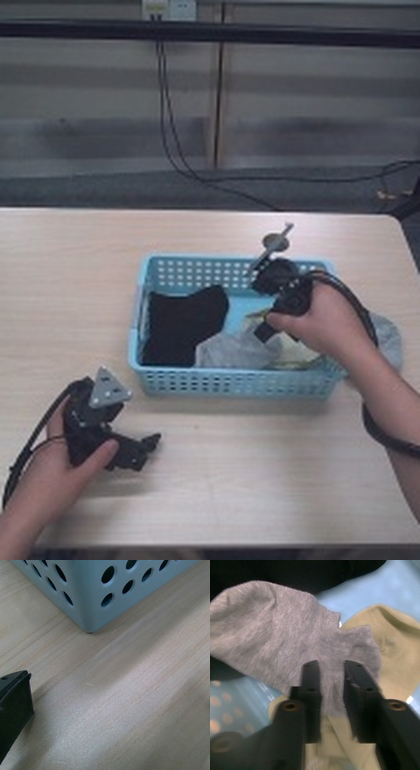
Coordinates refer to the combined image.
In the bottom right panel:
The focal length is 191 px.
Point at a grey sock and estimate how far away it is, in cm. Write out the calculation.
Pixel: (274, 634)
Opposite edges: (271, 686), (314, 597)
Size in pixels = √((314 − 271)² + (686 − 597)²) = 99 px
True size ≈ 8.0 cm
Depth = focal length × true size ÷ size in pixels = 191 × 8.0 ÷ 99 = 15.4 cm
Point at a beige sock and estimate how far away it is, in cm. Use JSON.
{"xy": [396, 647], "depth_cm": 15.4}
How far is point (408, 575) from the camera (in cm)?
16.2
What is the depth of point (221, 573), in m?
0.16
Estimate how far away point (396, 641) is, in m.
0.15
